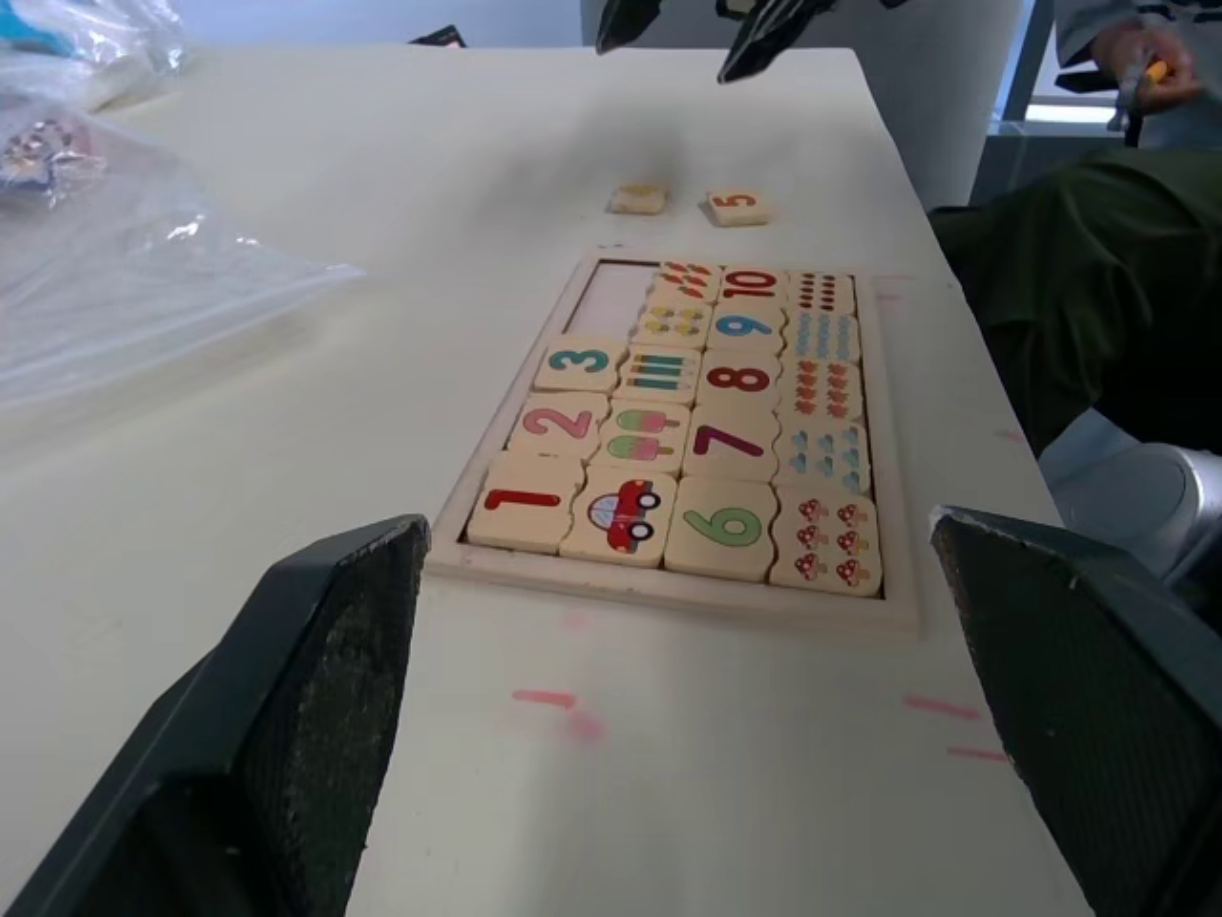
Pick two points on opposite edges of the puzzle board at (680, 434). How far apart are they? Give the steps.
Real size: about 12.8 cm
Endpoints: (492, 418), (896, 454)
Size in the image = sqrt((896 - 492)^2 + (454 - 418)^2) = 406 px
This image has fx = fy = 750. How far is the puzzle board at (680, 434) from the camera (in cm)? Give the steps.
Distance = focal length * real size / size in the image = 750 * 12.8 / 406 = 23.6 cm
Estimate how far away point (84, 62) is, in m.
0.535
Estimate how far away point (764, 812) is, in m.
0.148
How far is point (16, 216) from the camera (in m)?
0.371
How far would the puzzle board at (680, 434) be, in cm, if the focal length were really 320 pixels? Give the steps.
Distance = focal length * real size / size in the image = 320 * 12.8 / 406 = 10.1 cm
